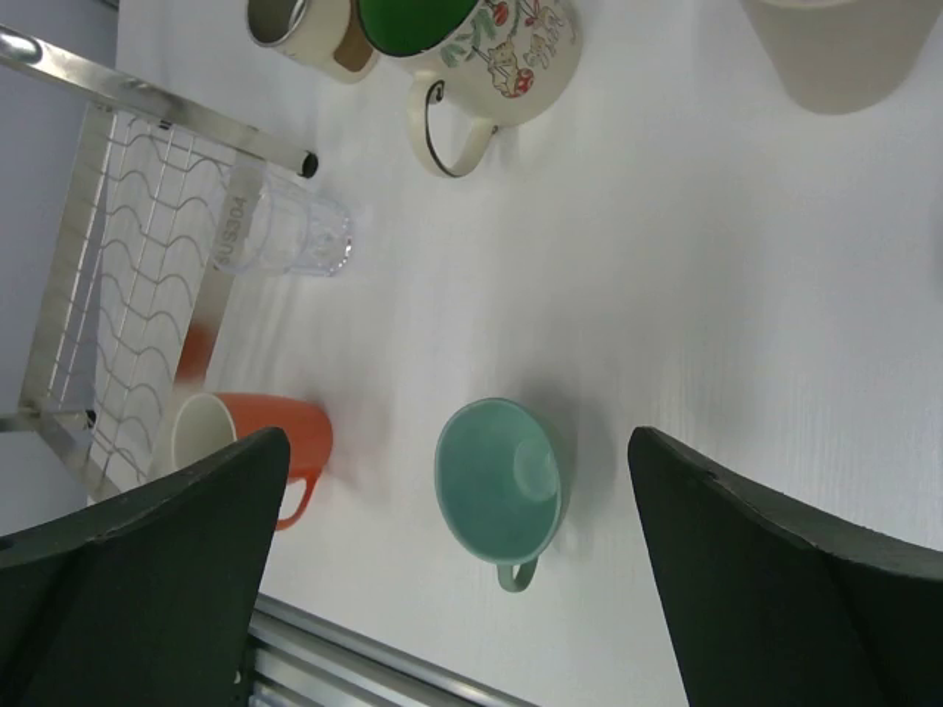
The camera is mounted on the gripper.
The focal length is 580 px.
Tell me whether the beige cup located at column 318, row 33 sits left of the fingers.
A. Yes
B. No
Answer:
A
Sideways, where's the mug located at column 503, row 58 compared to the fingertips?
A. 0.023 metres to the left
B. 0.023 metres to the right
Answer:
B
